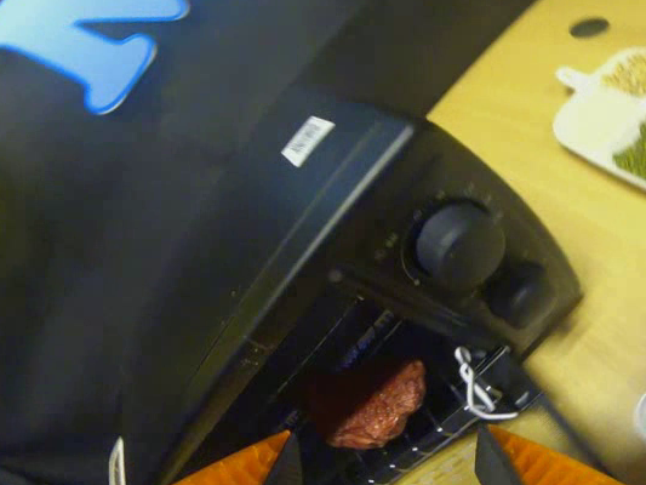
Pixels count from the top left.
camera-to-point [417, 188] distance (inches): 5
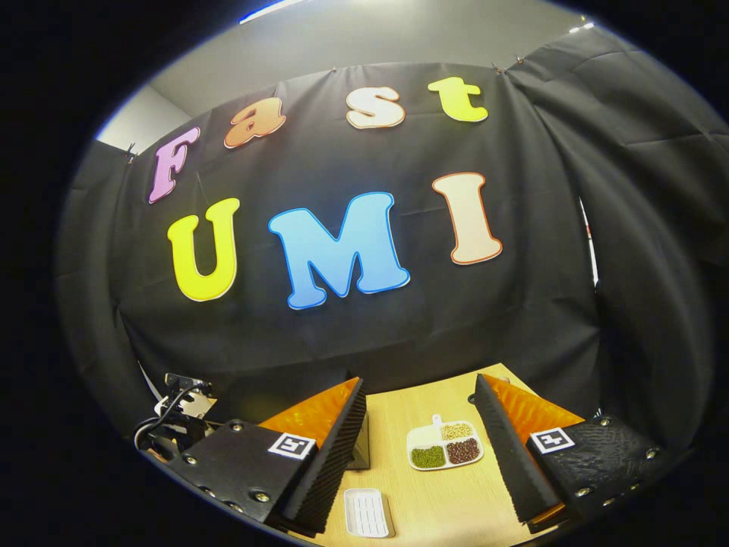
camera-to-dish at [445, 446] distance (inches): 14
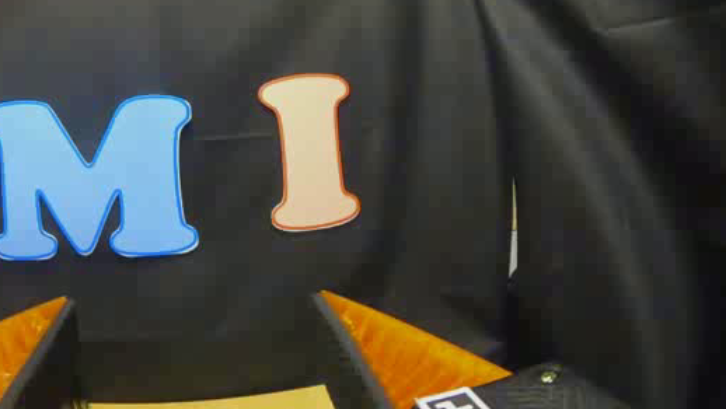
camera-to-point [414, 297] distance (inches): 35
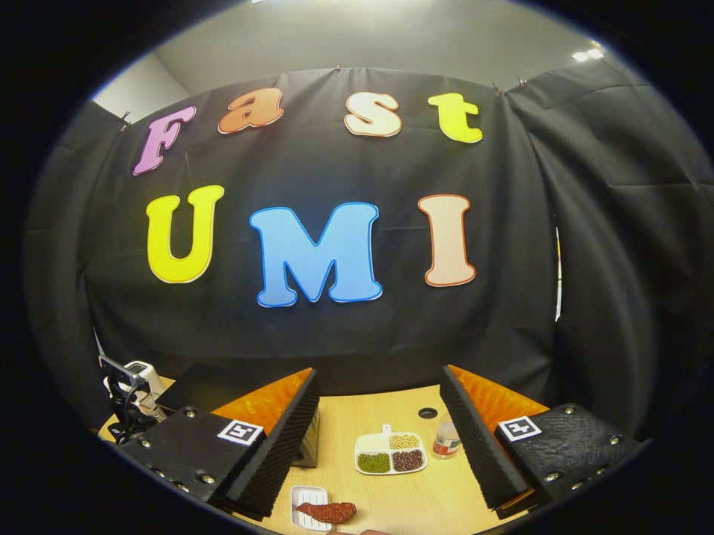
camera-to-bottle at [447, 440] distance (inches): 12
